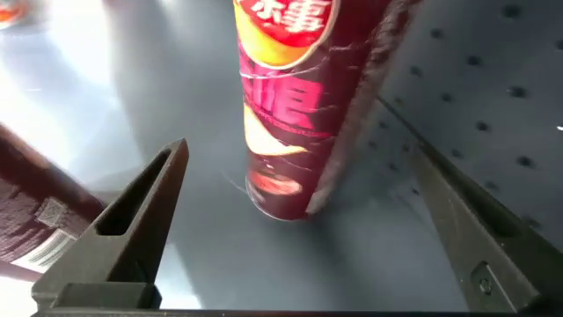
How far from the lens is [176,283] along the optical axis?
0.201 m

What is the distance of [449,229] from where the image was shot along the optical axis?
0.095 metres

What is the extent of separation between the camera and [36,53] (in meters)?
0.313

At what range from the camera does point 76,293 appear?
60 mm

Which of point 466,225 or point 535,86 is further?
point 535,86

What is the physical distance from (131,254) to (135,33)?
1.166ft

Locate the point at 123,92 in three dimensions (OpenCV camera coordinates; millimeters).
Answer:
(-160, -68, 290)

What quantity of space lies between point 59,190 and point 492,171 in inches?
9.88

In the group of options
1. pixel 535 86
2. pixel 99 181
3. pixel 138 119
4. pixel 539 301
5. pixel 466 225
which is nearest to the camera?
pixel 539 301

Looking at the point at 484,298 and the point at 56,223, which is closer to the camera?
the point at 484,298

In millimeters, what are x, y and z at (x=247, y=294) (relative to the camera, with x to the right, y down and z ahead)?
(-23, 95, 201)

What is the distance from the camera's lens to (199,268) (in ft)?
0.682

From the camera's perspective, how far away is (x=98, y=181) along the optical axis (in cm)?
23.1

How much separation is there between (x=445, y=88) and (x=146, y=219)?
0.577ft

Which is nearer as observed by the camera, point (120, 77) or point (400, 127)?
point (400, 127)

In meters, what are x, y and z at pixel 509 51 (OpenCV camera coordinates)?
(0.109, -0.052, 0.136)

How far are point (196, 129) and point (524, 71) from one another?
0.239 m

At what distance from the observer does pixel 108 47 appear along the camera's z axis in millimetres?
330

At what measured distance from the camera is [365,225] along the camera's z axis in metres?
0.233

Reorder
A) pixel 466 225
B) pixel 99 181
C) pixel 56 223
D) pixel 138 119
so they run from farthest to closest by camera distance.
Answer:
1. pixel 138 119
2. pixel 99 181
3. pixel 56 223
4. pixel 466 225

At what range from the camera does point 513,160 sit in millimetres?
159

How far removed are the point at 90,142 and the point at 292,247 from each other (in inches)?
7.84

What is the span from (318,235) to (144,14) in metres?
0.359
